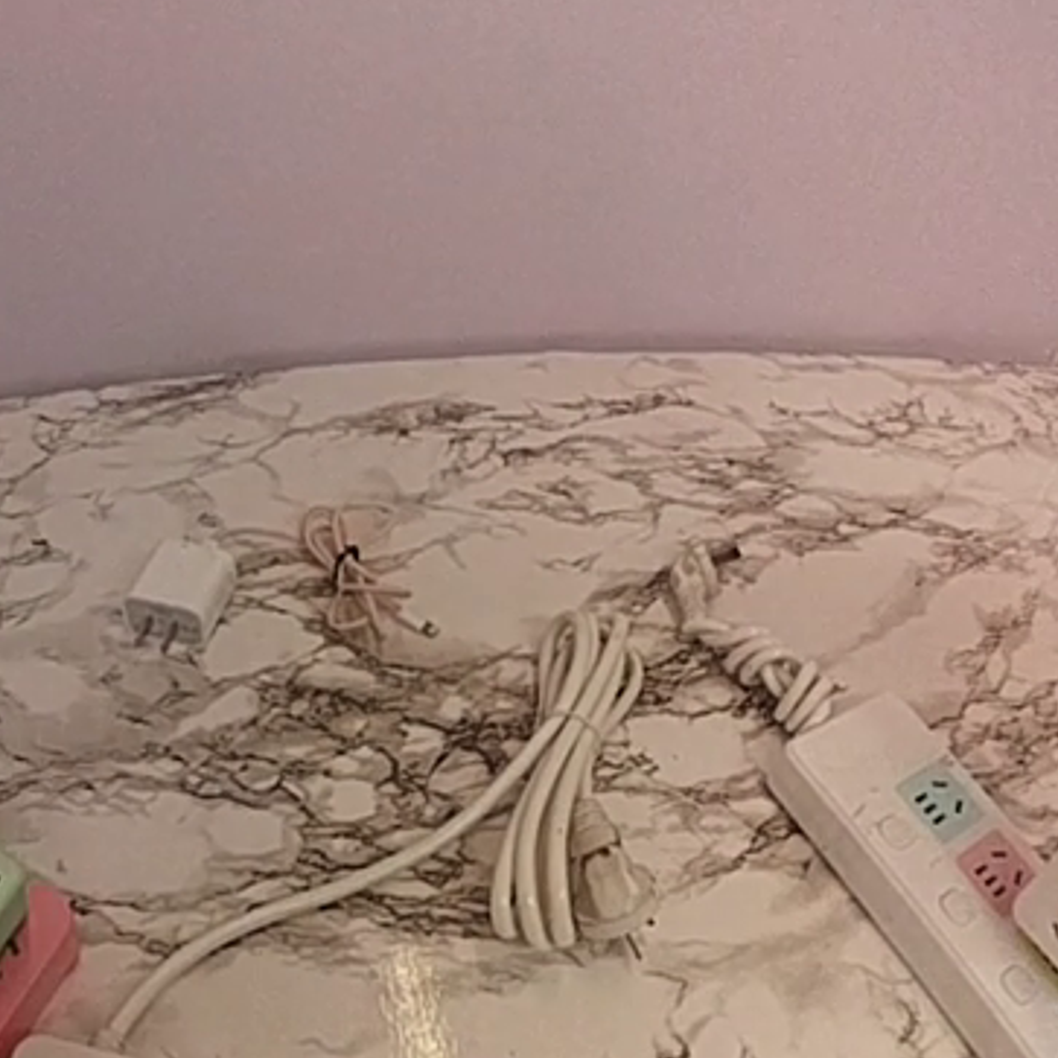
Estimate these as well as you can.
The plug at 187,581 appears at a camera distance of 45.2 centimetres.
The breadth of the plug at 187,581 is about 4.2 centimetres.
